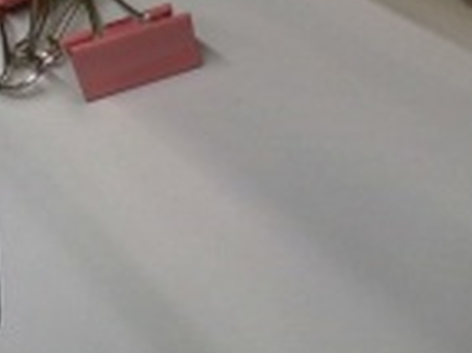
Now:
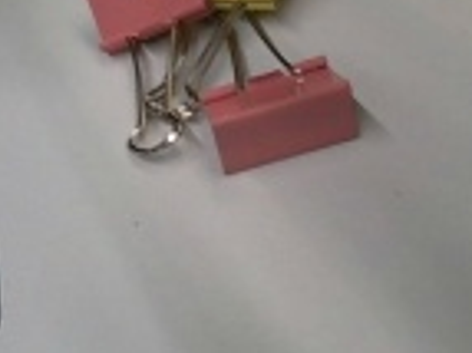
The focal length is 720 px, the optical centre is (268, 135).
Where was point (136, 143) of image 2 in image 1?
[3, 83]
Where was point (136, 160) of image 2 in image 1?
[5, 99]
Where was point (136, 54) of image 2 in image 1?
[2, 22]
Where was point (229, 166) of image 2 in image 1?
[89, 94]
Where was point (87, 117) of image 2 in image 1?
out of view
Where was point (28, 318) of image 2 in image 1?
out of view
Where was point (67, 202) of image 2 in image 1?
out of view
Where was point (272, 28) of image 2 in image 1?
out of view
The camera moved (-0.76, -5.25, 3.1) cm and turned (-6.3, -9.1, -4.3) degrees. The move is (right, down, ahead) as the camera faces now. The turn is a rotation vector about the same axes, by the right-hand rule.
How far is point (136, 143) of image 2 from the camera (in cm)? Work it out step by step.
Match in image 1: (3, 83)
Lens distortion: small
With the camera's turn undone = (3, 83) rotated by (6.3, 9.1, 4.3) degrees = (131, -9)
Shift in y = -9 − 143 = -152 px
Pixels from centre = -9 − 135 = -144 px
Depth = (focal length × move down − pixels from centre × move ahead) ÷ shift = (720 × (-5.25) − (-144) × 3.1) ÷ (-152) = (-3780 − (-446.4)) ÷ (-152) = -3333.6 ÷ (-152) = 21.9 cm
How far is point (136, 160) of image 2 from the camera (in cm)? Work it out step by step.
Match in image 1: (5, 99)
Lens distortion: small
With the camera's turn undone = (5, 99) rotated by (6.3, 9.1, 4.3) degrees = (132, 7)
Shift in y = 7 − 160 = -153 px
Pixels from centre = 7 − 135 = -128 px
Depth = (focal length × move down − pixels from centre × move ahead) ÷ shift = (720 × (-5.25) − (-128) × 3.1) ÷ (-153) = (-3780 − (-396.8)) ÷ (-153) = -3383.2 ÷ (-153) = 22.1 cm
